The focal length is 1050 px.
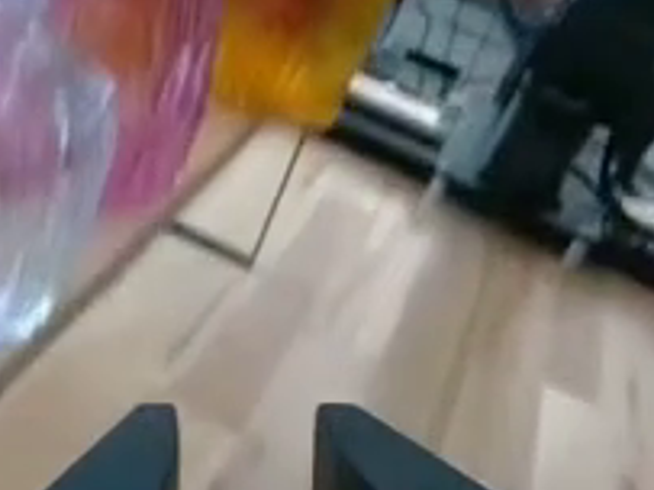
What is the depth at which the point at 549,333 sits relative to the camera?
2.205ft

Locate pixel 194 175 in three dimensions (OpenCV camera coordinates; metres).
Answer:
(-0.042, -0.022, 0.329)

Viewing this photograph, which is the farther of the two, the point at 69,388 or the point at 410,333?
the point at 410,333

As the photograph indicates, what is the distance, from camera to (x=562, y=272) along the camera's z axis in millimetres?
762

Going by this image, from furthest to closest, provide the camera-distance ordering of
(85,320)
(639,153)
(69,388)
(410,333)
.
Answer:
1. (639,153)
2. (410,333)
3. (85,320)
4. (69,388)

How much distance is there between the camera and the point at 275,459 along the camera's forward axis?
1.506 feet

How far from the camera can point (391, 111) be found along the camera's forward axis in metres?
0.880

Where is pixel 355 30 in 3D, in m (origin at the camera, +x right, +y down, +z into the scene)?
(0.009, -0.077, 0.384)

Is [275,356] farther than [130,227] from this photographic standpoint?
Yes

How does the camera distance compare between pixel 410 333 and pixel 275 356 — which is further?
pixel 410 333

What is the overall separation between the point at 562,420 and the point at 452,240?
0.188 m

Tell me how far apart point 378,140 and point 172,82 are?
0.537 m

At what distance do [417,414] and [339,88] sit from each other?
0.671 feet

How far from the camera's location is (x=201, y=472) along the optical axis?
1.419 feet

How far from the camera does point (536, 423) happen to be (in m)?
0.574

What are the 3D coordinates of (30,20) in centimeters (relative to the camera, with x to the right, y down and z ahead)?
(-5.9, -4.5, 20.4)

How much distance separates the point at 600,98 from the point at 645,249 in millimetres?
118

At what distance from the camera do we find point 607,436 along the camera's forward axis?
58.9cm

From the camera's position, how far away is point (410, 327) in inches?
23.96

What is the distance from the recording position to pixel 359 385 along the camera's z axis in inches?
21.13

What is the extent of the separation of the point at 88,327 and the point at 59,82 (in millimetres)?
291

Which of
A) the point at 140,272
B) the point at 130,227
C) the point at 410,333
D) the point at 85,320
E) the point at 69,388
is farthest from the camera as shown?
the point at 410,333

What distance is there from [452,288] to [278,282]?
13.2 cm
